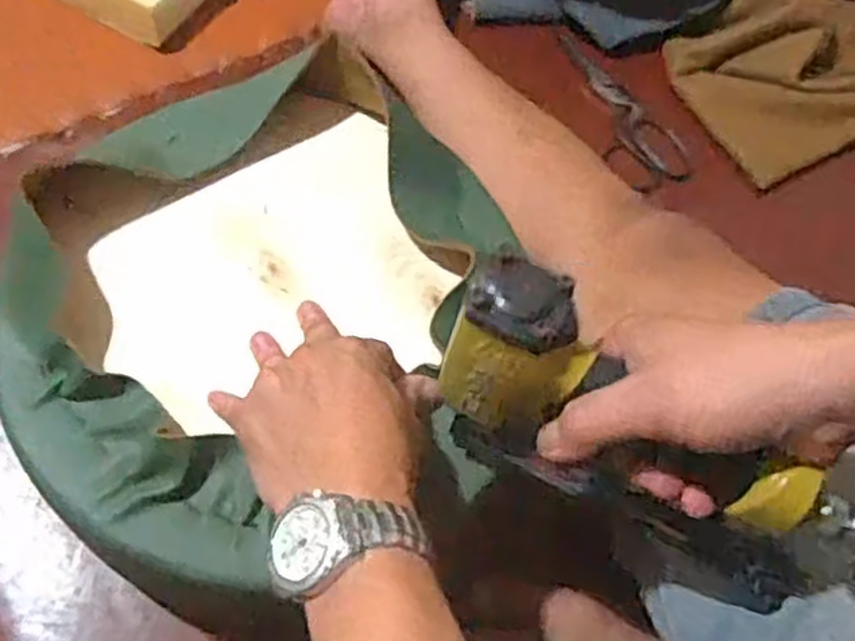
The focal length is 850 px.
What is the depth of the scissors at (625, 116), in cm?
84.8
